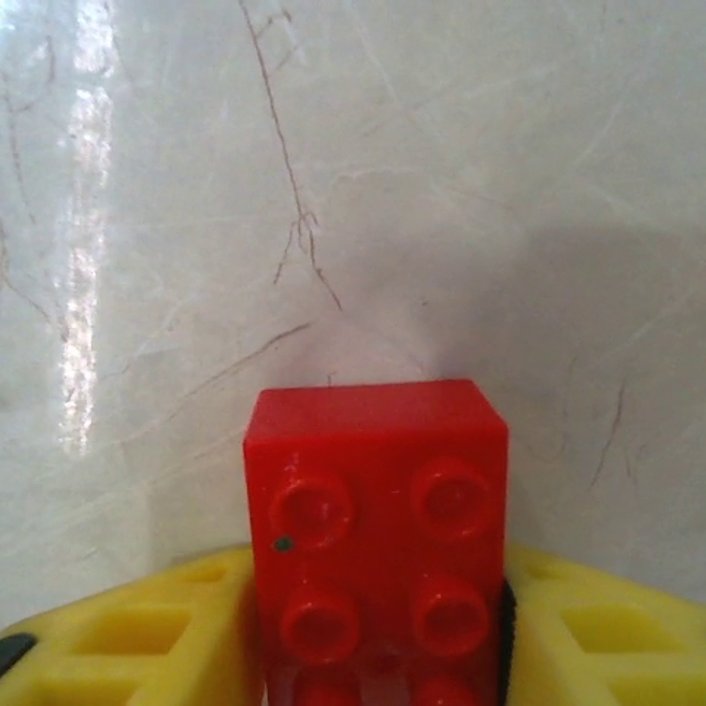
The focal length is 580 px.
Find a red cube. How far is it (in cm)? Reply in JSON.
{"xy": [375, 481], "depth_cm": 7.0}
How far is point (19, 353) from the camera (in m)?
0.080
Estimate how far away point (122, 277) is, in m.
0.079
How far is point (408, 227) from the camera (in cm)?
8.0
